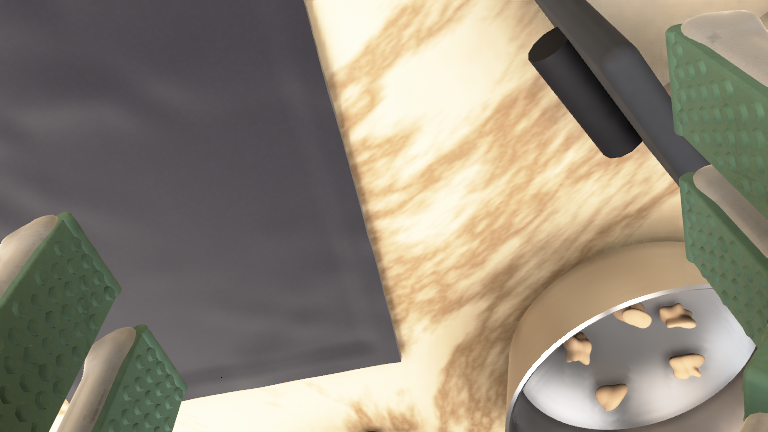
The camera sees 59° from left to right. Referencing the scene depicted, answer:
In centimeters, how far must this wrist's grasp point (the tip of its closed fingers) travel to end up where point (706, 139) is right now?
5.9

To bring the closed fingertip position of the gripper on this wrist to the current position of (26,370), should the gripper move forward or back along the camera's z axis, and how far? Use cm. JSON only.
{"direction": "back", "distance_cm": 2.8}

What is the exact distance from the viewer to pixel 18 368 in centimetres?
10.6

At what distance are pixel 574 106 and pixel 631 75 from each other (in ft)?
0.23

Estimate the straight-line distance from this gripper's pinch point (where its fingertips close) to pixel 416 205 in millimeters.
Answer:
179

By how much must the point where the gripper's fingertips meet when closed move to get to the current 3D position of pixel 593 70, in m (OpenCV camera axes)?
(0.058, -0.045, 0.057)

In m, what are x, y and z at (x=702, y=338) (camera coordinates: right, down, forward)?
(0.170, 0.065, 0.364)

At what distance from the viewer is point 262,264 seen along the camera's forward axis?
32.4 cm

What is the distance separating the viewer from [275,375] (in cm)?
36.2

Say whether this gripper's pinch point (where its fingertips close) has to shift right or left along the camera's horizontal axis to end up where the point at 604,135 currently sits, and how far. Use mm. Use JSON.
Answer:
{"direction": "right", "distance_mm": 71}

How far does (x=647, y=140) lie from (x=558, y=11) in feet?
0.14

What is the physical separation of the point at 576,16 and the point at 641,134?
4.6cm

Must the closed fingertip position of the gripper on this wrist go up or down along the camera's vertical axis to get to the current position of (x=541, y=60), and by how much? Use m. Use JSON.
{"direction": "up", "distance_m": 0.051}

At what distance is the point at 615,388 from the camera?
37.5 centimetres

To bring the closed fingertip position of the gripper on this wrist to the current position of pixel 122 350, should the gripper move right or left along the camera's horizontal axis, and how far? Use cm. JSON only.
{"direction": "left", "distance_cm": 5.5}

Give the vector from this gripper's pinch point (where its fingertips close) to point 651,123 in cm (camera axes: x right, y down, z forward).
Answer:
(6.1, -2.5, 2.2)

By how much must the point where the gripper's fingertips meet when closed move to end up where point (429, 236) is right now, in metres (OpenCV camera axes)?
(0.020, 0.006, 0.189)

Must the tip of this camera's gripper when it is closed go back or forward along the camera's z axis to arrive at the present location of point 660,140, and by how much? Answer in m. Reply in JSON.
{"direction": "forward", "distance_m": 0.025}

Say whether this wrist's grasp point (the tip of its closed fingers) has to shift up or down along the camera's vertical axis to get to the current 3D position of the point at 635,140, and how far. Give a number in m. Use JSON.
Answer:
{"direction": "up", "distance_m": 0.028}

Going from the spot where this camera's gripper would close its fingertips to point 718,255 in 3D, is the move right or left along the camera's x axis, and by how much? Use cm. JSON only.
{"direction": "right", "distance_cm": 5.9}
